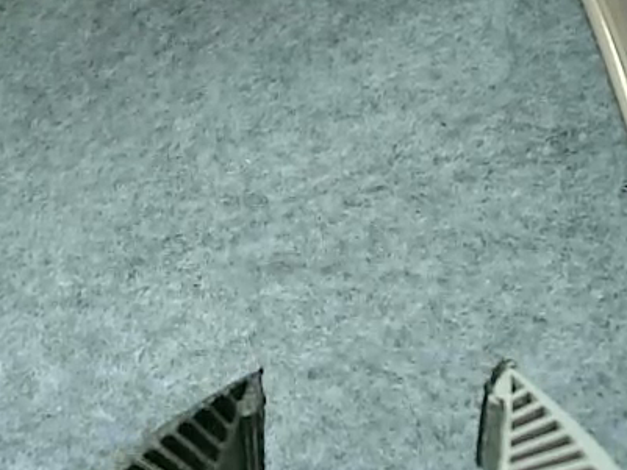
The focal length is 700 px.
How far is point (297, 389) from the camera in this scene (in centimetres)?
17.8

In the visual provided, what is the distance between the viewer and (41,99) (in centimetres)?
25.9

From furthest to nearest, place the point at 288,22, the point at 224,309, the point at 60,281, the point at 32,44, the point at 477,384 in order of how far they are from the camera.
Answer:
1. the point at 32,44
2. the point at 288,22
3. the point at 60,281
4. the point at 224,309
5. the point at 477,384

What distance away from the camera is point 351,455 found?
0.166 metres

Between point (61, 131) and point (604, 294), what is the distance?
0.183 m

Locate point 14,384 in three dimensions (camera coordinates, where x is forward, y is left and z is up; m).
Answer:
(0.202, 0.087, -0.044)

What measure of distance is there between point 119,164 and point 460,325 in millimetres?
124

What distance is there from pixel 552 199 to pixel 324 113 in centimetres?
7.3

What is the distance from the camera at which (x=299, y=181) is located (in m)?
0.209

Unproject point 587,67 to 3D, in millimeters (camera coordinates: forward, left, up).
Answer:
(201, -76, 46)

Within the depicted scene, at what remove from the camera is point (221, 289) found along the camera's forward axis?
19.9 cm

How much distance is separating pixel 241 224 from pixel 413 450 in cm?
8.3

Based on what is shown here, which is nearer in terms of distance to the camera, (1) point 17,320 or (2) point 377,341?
(2) point 377,341

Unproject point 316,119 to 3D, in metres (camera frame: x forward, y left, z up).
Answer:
(0.219, -0.001, 0.035)

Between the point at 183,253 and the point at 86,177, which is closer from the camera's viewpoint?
the point at 183,253

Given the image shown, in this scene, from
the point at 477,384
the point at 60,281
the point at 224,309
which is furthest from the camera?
the point at 60,281

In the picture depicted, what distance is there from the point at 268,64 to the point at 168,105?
0.036 m

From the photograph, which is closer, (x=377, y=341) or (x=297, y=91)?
(x=377, y=341)

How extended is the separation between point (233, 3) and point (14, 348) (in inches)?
5.45

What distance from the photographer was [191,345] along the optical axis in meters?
0.193

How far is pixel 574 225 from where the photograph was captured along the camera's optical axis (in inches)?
7.06

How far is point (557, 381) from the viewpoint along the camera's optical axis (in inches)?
6.38

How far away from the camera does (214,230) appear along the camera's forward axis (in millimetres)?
209
